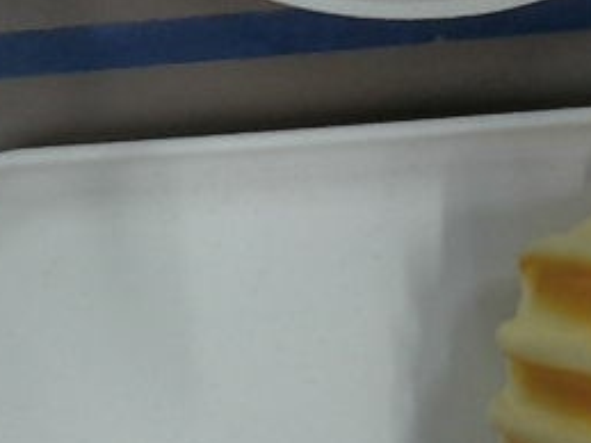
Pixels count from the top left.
[INFO] the spot at pixel (274, 435)-the spot at pixel (530, 441) closer to camera: the spot at pixel (530, 441)
[INFO] camera range to the spot at pixel (90, 435): 25.0 cm
[INFO] viewer distance to the spot at pixel (49, 430): 25.0 cm
[INFO] camera-to-spot at pixel (183, 403) distance: 24.8 cm
[INFO] depth at the spot at pixel (208, 74): 23.6 cm
